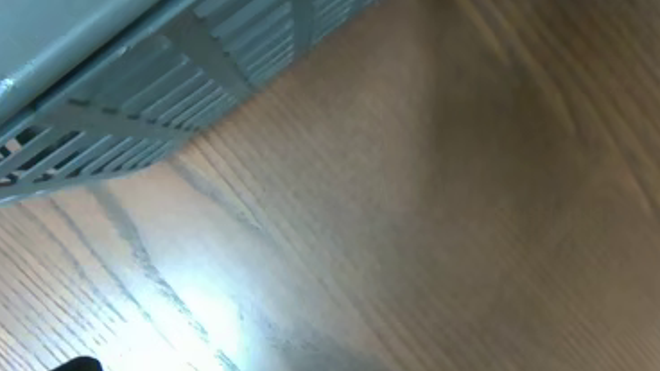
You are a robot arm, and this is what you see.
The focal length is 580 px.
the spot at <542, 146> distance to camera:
357 mm
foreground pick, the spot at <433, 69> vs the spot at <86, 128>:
the spot at <86, 128>
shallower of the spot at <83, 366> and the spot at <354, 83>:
the spot at <83, 366>
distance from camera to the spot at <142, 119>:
206 mm
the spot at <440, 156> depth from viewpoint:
357 mm
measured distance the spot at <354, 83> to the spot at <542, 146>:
125 mm
